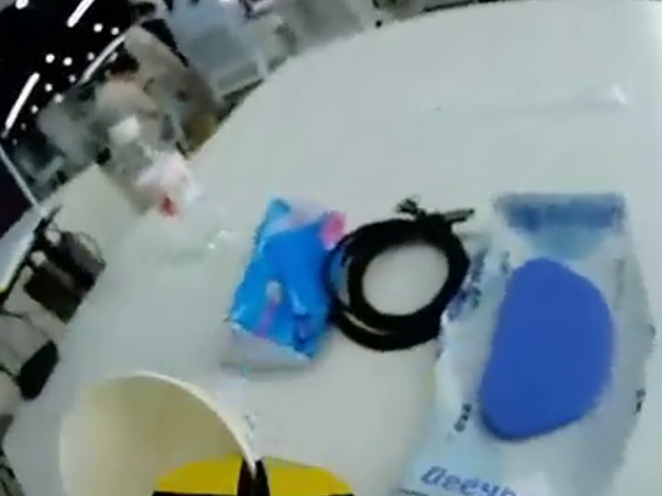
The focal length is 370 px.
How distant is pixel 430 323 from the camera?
0.219 meters

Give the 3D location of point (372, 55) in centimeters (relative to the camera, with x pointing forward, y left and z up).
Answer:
(69.0, -10.3, 39.6)

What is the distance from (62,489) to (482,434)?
0.372 metres

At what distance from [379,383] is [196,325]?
19.4 centimetres

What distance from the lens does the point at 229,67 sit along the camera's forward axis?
2195mm

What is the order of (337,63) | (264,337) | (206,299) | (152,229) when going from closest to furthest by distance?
(264,337) → (206,299) → (152,229) → (337,63)

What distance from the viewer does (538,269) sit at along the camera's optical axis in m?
0.202

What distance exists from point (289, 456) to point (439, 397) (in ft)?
0.316

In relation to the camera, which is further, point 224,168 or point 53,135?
point 53,135

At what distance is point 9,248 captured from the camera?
44.1 centimetres

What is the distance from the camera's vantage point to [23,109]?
3389 mm

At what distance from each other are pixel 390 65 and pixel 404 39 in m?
0.169

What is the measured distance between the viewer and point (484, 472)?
0.465 ft

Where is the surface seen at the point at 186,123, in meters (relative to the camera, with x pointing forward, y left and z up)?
(2.546, 1.046, 0.977)

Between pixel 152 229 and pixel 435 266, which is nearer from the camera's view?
pixel 435 266

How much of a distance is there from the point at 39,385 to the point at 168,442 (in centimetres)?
44.7

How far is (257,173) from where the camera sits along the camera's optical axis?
0.502 metres

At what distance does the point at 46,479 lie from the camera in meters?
0.248

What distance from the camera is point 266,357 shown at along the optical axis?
0.248 m

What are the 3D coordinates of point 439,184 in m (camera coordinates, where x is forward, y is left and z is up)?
(0.318, -0.097, 0.057)

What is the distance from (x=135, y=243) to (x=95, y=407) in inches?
19.70

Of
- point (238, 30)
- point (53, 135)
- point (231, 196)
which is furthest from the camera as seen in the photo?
point (53, 135)

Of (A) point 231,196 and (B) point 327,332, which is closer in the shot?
(B) point 327,332
